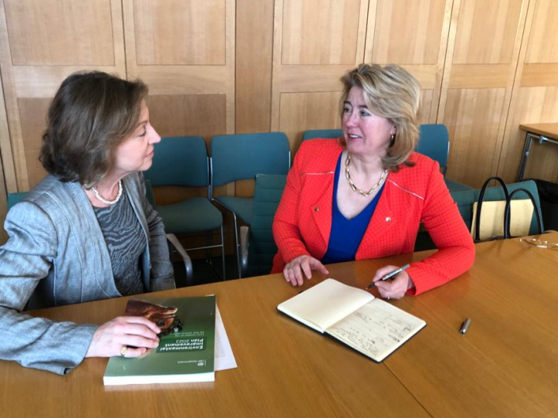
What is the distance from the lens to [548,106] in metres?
4.42

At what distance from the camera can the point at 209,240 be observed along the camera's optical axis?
343 cm

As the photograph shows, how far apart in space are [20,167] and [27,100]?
16.0 inches

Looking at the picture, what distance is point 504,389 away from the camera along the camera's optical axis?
113 cm

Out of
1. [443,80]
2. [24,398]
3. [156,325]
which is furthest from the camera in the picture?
[443,80]

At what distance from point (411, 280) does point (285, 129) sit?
2.18m

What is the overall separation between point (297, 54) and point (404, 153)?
182cm

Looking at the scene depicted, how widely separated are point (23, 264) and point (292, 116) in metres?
2.51

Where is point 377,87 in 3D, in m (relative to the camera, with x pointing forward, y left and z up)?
(1.69, -0.34, 0.42)

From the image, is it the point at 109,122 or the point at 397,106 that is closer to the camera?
the point at 109,122

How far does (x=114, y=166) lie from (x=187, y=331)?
550mm

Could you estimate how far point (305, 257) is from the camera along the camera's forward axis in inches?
64.1

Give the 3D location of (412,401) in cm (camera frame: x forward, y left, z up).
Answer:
(107, -29, -42)

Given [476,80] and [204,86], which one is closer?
[204,86]

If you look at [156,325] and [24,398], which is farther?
[156,325]

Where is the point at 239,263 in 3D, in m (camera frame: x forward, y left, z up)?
(2.23, 0.18, -0.25)

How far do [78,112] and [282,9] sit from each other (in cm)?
222

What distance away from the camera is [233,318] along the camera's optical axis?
4.34 ft

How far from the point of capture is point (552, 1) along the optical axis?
4.07 meters

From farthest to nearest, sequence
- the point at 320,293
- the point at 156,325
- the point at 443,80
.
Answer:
the point at 443,80 → the point at 320,293 → the point at 156,325

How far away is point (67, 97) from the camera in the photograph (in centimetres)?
134

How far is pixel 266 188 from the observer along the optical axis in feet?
7.38

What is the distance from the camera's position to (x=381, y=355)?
1.20m
